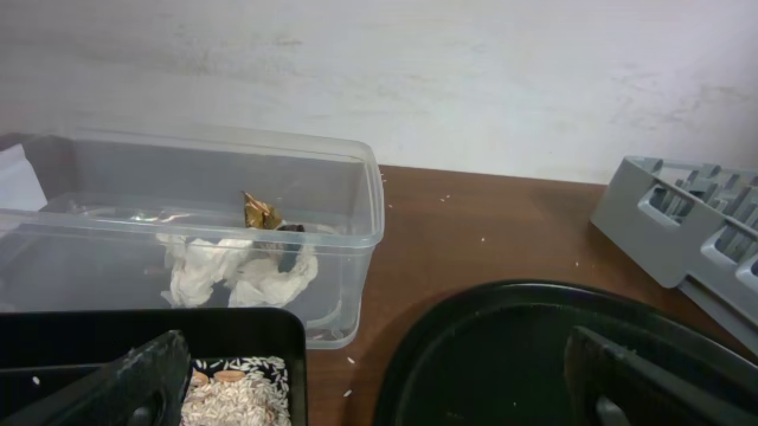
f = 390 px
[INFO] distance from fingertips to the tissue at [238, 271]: 0.193 metres
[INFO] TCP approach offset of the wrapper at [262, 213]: 0.285 metres
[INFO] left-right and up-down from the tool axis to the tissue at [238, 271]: left by 0.096 metres, then down by 0.079 metres
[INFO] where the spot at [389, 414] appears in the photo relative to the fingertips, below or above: below
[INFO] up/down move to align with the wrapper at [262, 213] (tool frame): down by 0.101 metres
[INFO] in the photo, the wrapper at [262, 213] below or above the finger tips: above
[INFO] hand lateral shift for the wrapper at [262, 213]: left by 0.121 metres
